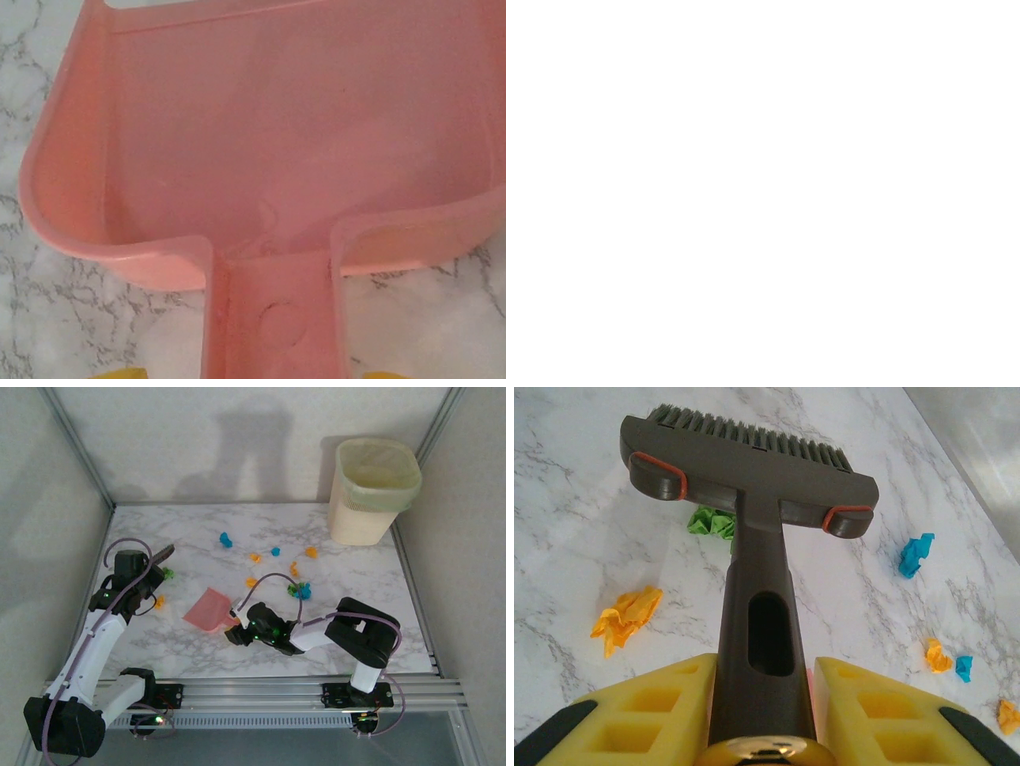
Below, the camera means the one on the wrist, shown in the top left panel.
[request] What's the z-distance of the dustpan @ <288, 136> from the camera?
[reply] 14 centimeters
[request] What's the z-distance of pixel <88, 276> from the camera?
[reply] 14 centimeters
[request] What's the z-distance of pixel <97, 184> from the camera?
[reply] 15 centimeters
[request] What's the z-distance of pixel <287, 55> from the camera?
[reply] 16 centimeters
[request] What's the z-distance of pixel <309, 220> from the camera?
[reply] 13 centimeters
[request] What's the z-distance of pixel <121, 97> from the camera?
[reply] 17 centimeters
